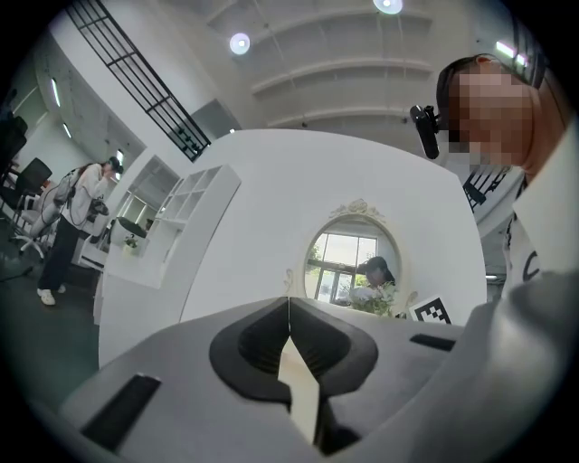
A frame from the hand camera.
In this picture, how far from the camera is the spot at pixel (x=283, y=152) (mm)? 1332
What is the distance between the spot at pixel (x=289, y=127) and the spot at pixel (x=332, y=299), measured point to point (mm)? 5529
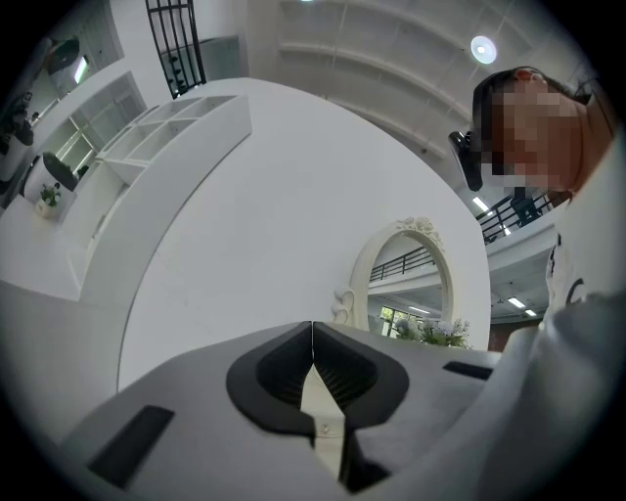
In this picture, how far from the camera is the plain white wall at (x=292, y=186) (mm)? 639
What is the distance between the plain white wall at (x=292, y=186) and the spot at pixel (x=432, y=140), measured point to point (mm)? 5338
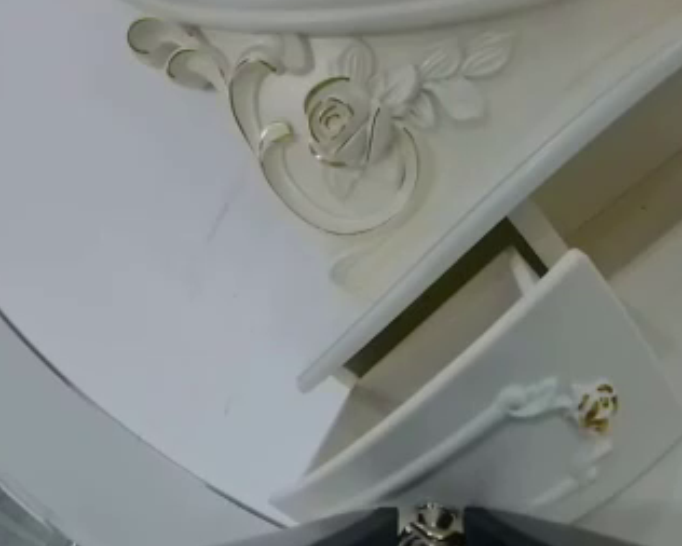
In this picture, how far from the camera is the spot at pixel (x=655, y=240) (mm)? 134
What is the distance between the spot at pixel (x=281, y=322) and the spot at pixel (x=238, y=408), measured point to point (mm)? 214
